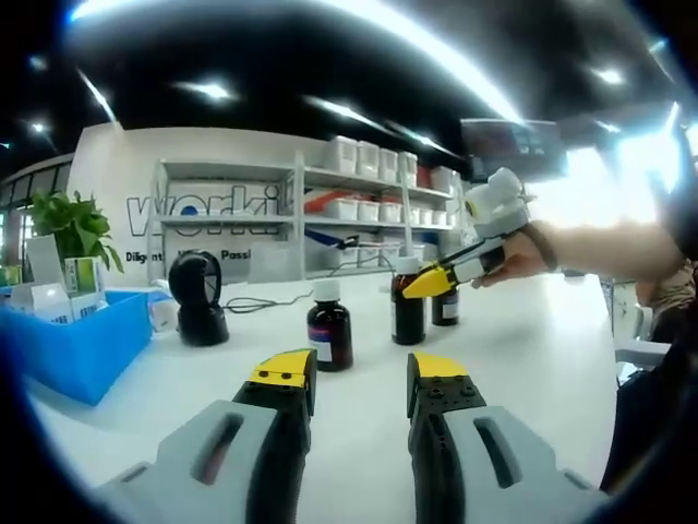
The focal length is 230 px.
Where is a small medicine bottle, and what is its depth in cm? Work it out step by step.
Pixel: (328, 319)
Endpoints: (324, 279), (333, 371)
Size in pixels = √((333 - 324)² + (371 - 279)²) = 92 px
Actual size ≈ 9.8 cm
Distance = focal length · actual size / size in pixels = 230 · 9.8 / 92 = 24.5 cm
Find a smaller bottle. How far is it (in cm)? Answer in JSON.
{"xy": [444, 305], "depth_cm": 34.2}
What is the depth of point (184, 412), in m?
0.125
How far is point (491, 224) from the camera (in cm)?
23.9
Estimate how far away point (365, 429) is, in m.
0.140
